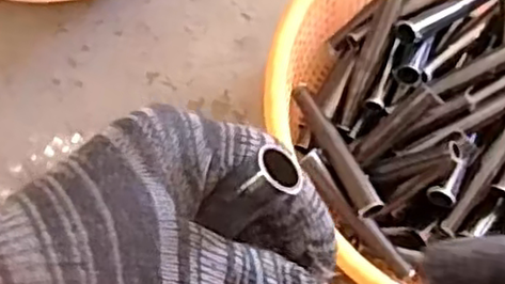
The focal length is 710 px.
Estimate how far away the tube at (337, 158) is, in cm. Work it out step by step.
Edges: (298, 86), (373, 213)
True size ≈ 14.2 cm
Apparent size = √((373 - 298)² + (213 - 86)²) = 147 px
Depth = focal length · true size / apparent size = 710 · 14.2 / 147 = 68.6 cm
